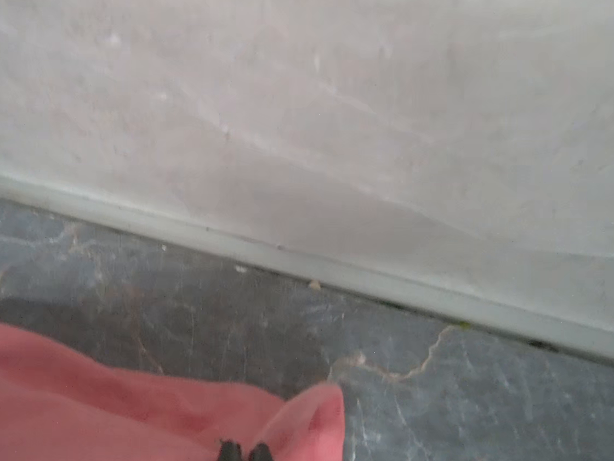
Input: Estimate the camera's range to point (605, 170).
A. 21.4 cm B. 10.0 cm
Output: A.
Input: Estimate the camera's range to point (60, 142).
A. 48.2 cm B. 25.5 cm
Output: B.
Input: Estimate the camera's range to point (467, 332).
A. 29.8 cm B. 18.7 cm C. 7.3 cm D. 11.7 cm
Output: A.
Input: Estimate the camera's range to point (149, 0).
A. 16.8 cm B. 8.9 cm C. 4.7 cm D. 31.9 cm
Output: A.
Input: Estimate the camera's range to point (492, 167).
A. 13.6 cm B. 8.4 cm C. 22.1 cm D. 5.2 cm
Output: C.
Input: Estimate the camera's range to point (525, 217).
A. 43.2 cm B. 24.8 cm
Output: B.
